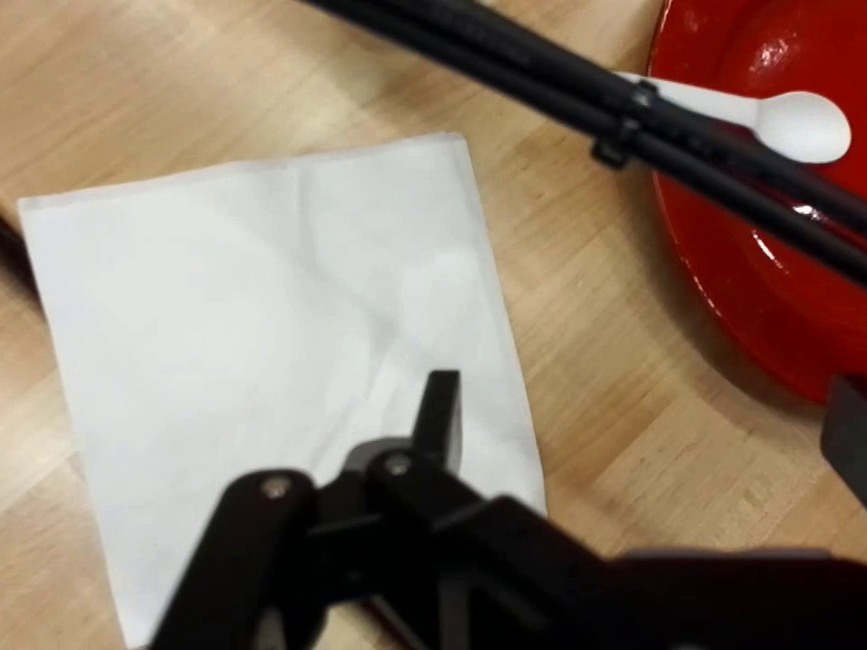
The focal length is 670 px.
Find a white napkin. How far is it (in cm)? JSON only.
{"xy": [264, 288], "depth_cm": 26.1}
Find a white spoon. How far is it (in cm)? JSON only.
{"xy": [797, 122], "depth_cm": 31.2}
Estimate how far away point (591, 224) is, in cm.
29.6
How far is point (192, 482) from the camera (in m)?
0.251
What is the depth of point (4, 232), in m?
0.242
